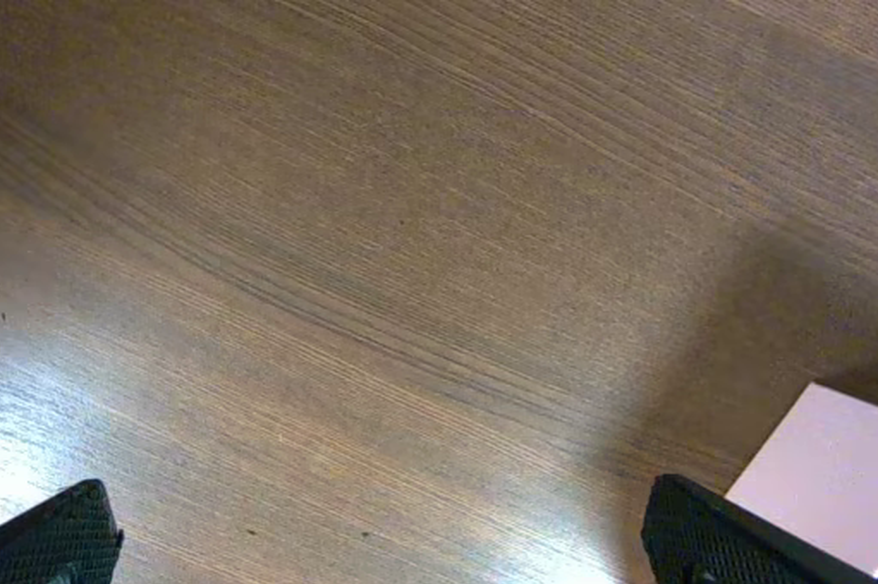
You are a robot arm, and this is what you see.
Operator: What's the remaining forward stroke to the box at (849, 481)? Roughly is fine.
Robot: about 141 mm
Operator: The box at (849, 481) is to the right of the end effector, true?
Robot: yes
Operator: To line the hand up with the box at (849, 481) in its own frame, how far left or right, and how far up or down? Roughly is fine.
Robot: right: 233 mm, down: 127 mm
